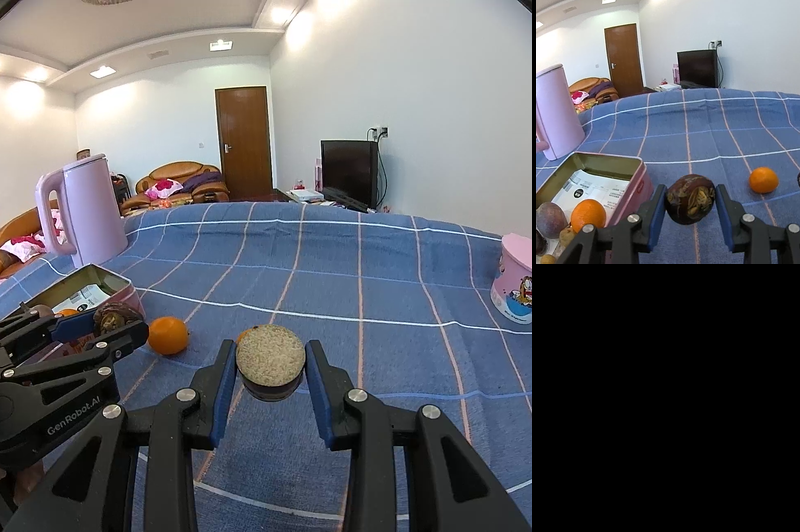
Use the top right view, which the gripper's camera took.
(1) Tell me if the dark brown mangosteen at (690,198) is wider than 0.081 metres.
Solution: No
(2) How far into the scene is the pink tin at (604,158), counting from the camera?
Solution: Approximately 0.199 metres
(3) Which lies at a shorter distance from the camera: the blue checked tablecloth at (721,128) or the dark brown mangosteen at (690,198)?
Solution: The dark brown mangosteen
